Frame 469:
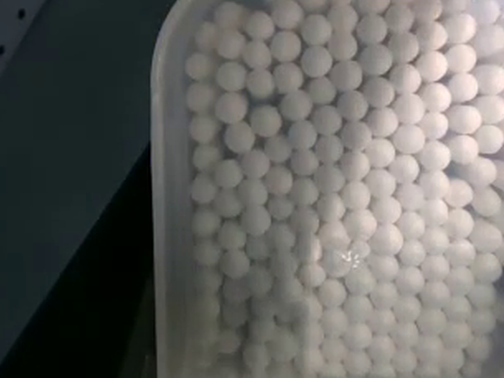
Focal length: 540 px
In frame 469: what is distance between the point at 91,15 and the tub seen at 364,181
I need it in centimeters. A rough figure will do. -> ~28 cm
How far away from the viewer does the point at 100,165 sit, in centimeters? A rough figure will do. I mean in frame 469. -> ~31 cm
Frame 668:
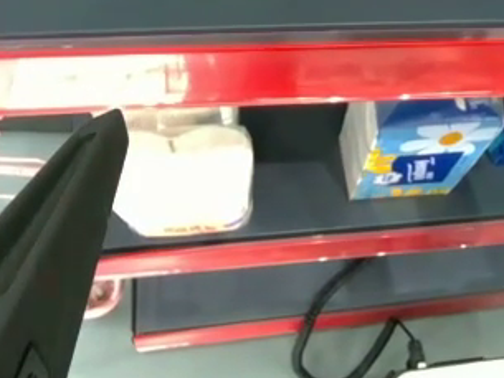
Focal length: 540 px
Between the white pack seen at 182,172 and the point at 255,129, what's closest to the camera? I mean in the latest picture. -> the white pack seen at 182,172
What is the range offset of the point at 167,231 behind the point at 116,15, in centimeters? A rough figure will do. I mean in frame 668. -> ~37 cm
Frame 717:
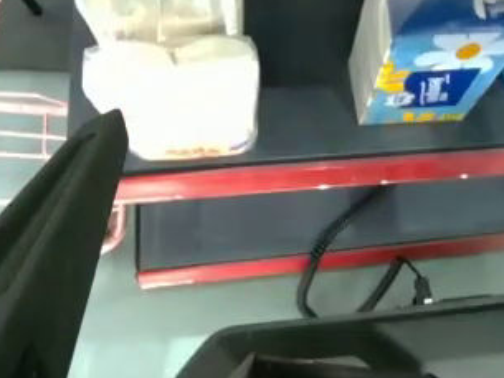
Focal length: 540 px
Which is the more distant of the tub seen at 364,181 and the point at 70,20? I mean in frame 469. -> the point at 70,20
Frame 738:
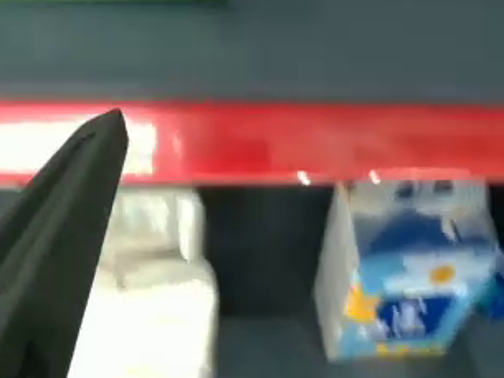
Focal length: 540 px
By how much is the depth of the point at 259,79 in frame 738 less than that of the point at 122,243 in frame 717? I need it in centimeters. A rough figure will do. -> 86 cm
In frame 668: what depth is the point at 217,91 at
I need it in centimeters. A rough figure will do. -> ~33 cm
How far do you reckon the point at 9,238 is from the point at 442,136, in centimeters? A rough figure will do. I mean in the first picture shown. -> ~27 cm
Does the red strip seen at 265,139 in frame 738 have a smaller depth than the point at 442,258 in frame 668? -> yes
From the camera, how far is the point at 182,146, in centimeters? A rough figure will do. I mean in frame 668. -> ~58 cm
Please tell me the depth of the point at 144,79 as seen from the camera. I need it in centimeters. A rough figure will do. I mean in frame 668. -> ~32 cm
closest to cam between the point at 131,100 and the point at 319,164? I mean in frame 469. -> the point at 319,164
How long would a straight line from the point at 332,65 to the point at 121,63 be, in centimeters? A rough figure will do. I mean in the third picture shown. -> ~29 cm
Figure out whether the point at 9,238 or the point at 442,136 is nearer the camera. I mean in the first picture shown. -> the point at 442,136
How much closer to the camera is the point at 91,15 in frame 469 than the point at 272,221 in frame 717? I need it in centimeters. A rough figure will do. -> 70 cm
